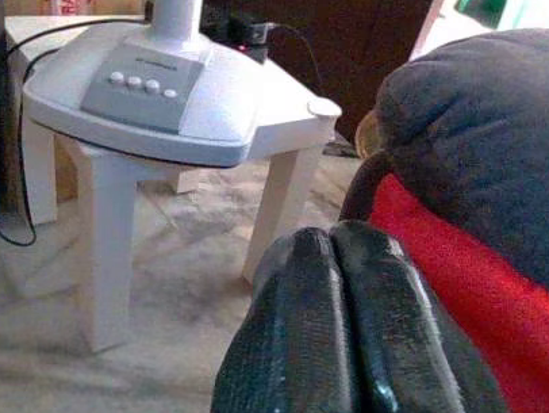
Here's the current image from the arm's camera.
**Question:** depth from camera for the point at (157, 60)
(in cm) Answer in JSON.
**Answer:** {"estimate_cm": 60.9}

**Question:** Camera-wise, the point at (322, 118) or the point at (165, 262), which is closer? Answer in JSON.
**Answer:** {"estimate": "point at (322, 118)"}

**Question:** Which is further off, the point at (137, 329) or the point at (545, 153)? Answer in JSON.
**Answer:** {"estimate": "point at (137, 329)"}

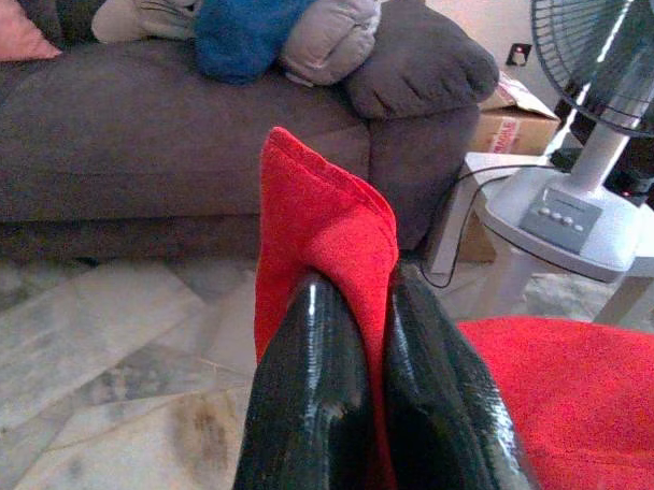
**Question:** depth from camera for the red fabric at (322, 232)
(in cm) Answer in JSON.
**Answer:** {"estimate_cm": 8.5}

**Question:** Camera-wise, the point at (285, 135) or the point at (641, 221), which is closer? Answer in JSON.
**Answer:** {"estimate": "point at (285, 135)"}

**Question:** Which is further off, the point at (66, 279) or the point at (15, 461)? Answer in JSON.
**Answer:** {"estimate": "point at (66, 279)"}

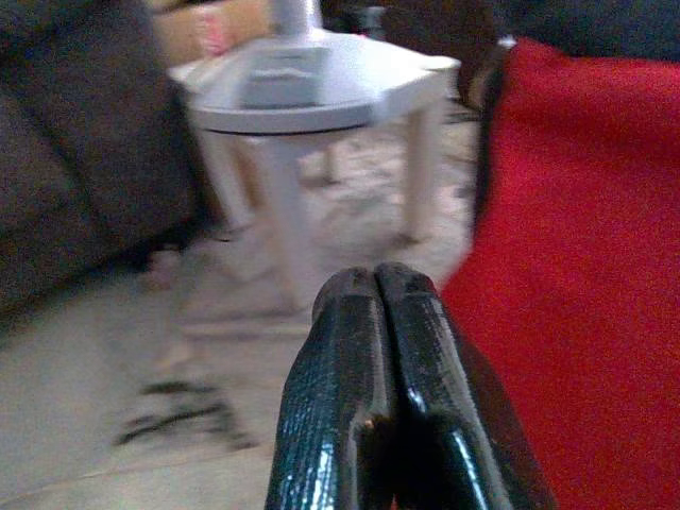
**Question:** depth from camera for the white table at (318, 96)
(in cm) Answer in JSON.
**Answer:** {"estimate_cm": 50.3}

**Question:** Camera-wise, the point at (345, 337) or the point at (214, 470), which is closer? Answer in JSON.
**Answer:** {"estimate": "point at (345, 337)"}

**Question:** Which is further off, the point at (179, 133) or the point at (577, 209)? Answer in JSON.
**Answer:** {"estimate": "point at (179, 133)"}

